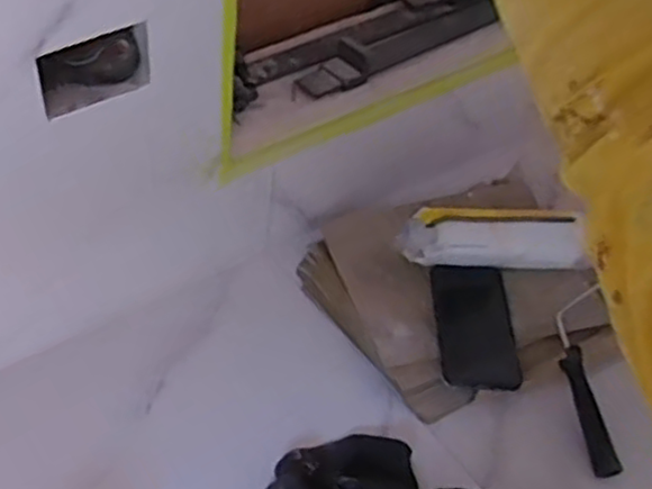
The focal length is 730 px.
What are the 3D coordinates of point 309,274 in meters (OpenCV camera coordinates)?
(-0.023, 0.040, 0.927)

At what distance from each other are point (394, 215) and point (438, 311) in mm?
165

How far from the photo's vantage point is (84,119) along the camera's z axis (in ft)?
2.744

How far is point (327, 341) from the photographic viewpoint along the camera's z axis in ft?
2.934

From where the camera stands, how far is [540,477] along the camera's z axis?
2.554 feet

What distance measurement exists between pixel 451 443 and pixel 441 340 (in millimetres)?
125

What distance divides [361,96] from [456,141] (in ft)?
0.451

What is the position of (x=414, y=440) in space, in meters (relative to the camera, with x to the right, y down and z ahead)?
(0.093, 0.210, 0.785)

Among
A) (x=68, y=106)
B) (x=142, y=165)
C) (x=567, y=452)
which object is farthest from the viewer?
(x=142, y=165)

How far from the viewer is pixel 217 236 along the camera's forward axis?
2.968ft

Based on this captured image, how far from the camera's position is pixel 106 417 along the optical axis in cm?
83.8

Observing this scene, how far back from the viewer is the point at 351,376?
34.07 inches

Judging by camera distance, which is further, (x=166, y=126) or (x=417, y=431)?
(x=166, y=126)

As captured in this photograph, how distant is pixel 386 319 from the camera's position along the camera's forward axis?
2.866 ft

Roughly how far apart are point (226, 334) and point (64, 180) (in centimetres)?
26.9

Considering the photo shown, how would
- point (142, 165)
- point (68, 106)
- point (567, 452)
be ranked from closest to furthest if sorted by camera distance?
point (68, 106) < point (567, 452) < point (142, 165)

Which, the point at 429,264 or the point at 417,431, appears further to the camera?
the point at 429,264

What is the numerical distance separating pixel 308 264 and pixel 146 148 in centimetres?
24.5

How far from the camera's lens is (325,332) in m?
0.898

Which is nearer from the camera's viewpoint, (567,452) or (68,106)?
(68,106)

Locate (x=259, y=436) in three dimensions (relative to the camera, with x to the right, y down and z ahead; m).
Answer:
(-0.080, 0.231, 0.856)

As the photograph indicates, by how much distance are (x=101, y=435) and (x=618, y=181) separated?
0.683 meters

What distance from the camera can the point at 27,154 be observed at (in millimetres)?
816
